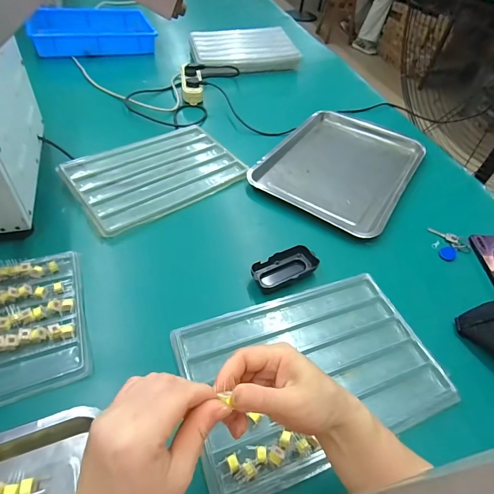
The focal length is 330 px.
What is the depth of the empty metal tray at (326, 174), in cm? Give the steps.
Endpoints: (251, 167), (383, 231)
Real span ~ 33.2 cm
Apparent span = sqrt((383 - 251)**2 + (231 - 167)**2) = 147 px
Depth = focal length * real span / apparent span = 330 * 33.2 / 147 = 74.5 cm
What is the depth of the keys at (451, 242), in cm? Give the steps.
Endpoints: (431, 228), (446, 261)
Real span ~ 6.8 cm
Apparent span = sqrt((446 - 431)**2 + (261 - 228)**2) = 36 px
Depth = focal length * real span / apparent span = 330 * 6.8 / 36 = 62.3 cm
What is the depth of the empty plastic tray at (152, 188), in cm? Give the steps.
Endpoints: (79, 203), (223, 146)
Real span ~ 31.7 cm
Apparent span = sqrt((223 - 79)**2 + (203 - 146)**2) = 155 px
Depth = focal length * real span / apparent span = 330 * 31.7 / 155 = 67.5 cm
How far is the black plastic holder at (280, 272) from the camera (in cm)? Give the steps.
Endpoints: (255, 282), (314, 254)
Real span ~ 10.6 cm
Apparent span = sqrt((314 - 255)**2 + (282 - 254)**2) = 65 px
Depth = focal length * real span / apparent span = 330 * 10.6 / 65 = 53.8 cm
